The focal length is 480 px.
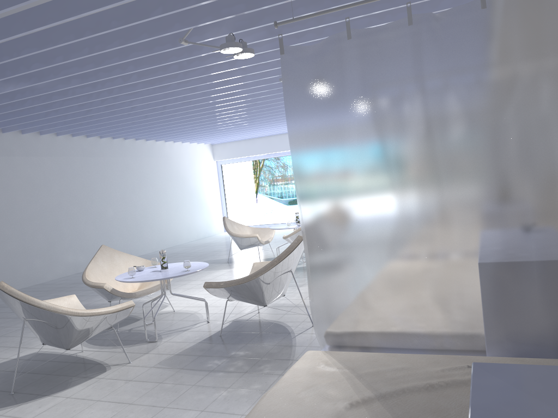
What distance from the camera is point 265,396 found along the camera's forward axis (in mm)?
1837

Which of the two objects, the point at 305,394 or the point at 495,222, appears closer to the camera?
the point at 305,394

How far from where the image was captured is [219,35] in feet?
13.0

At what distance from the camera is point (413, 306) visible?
88.0 inches

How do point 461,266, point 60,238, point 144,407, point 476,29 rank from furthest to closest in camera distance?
1. point 60,238
2. point 144,407
3. point 461,266
4. point 476,29

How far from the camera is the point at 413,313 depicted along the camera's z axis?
2243 mm

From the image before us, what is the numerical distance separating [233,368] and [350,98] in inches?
77.5

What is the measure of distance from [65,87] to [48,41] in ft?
4.65

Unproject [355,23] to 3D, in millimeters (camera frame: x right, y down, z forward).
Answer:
(665, -1624, 4228)

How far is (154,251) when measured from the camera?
420 inches

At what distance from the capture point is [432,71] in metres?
2.08

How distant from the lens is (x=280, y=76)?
237 inches

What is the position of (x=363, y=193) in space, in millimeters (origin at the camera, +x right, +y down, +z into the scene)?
(395, -73, 2266)

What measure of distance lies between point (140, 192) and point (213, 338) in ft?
23.2

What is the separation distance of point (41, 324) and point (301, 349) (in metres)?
1.79

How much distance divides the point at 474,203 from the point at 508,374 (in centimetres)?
118

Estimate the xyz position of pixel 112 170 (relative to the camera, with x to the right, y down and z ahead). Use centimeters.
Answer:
(-334, -78, 970)

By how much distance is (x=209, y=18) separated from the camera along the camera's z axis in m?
3.61

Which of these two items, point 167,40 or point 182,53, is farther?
point 182,53

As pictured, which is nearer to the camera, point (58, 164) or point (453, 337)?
point (453, 337)

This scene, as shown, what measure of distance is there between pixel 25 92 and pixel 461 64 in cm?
493

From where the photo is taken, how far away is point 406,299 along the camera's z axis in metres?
2.23

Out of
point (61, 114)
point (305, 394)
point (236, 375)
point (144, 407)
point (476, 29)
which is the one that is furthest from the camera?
point (61, 114)
